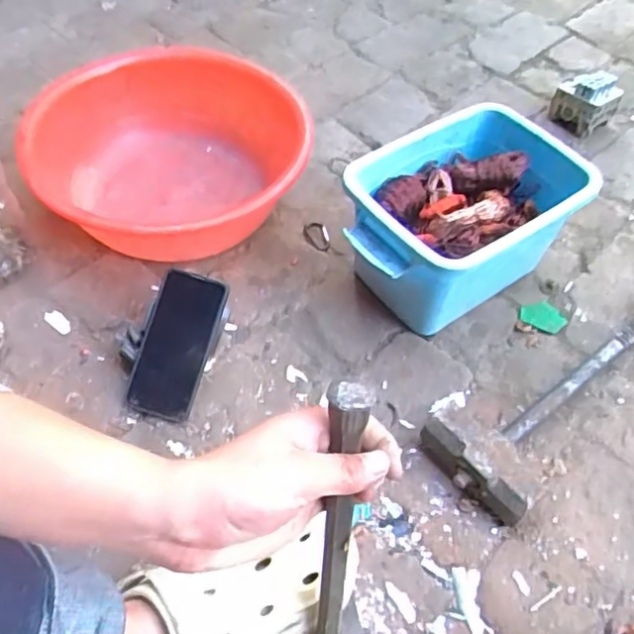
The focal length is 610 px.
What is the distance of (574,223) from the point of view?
0.856 metres

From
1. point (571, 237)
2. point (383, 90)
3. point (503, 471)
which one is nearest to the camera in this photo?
point (503, 471)

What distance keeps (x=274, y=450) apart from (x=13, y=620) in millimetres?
147

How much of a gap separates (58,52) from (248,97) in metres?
0.435

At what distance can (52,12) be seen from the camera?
117.9cm

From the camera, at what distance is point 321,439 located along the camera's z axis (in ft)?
1.088

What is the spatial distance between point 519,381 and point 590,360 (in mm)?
82

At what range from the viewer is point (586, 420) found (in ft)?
2.237

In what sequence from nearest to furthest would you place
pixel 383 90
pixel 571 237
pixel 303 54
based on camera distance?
pixel 571 237
pixel 383 90
pixel 303 54

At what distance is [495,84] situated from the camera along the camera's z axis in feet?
3.446

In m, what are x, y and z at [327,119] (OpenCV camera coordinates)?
(0.017, -0.318, 0.988)

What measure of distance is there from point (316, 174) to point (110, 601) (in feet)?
2.288

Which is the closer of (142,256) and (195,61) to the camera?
(142,256)

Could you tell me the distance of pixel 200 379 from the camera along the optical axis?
70.8 centimetres

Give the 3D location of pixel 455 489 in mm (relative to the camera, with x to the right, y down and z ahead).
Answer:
(140, 176, 624)

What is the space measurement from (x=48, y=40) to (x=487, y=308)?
92.7cm

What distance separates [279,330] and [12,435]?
48.7cm

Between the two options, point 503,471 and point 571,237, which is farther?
point 571,237

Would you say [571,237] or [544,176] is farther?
[571,237]

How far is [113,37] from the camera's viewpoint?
3.657 feet

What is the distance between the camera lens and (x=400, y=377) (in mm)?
712

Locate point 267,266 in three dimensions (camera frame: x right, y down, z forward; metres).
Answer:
(-0.065, -0.066, 0.807)

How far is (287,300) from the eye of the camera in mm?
779
